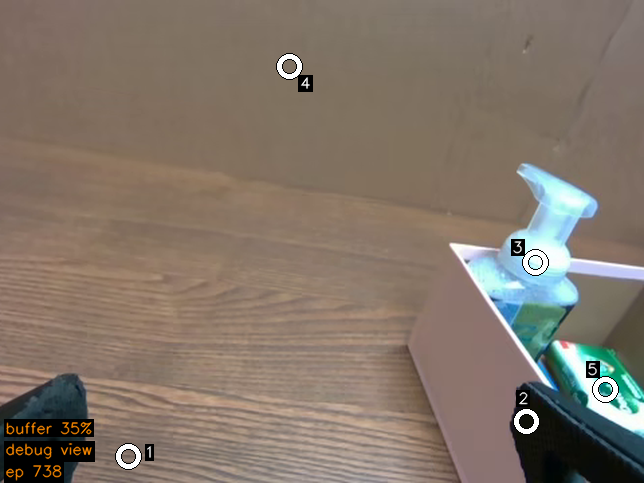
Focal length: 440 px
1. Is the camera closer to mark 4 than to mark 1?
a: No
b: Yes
a: No
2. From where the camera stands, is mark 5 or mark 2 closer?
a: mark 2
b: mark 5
a: mark 2
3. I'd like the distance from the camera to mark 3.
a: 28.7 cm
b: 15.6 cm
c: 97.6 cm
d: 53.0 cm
a: 28.7 cm
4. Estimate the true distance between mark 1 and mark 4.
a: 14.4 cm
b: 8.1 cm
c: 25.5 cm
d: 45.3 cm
d: 45.3 cm
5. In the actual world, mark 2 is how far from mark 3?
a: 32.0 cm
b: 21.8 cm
b: 21.8 cm
